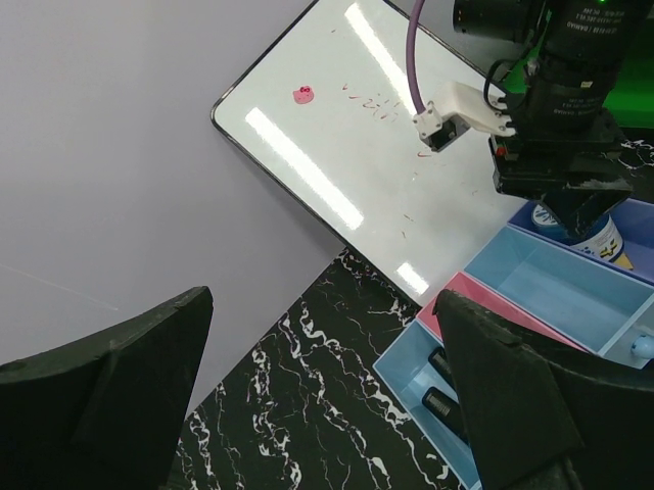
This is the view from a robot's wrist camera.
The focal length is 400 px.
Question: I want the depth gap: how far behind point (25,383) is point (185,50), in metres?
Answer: about 0.462 metres

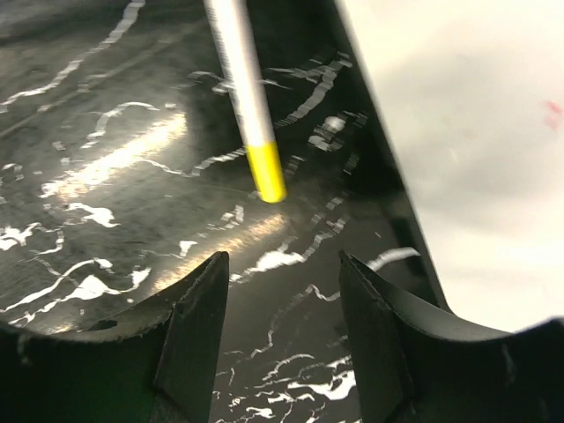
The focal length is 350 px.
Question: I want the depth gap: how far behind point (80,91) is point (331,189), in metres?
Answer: about 0.036 metres

